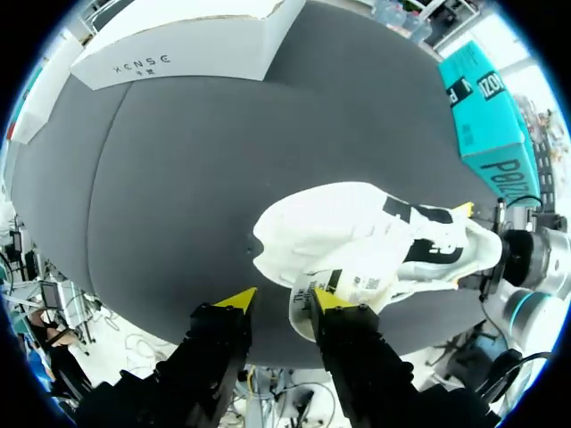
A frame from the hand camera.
Please tell me whether the spot at (426, 341) or the spot at (319, 146) is farther from the camera. The spot at (426, 341)
Depth reading at the spot at (155, 195)? 0.177 m
How far does the camera sit from the spot at (189, 294)? 0.185 m
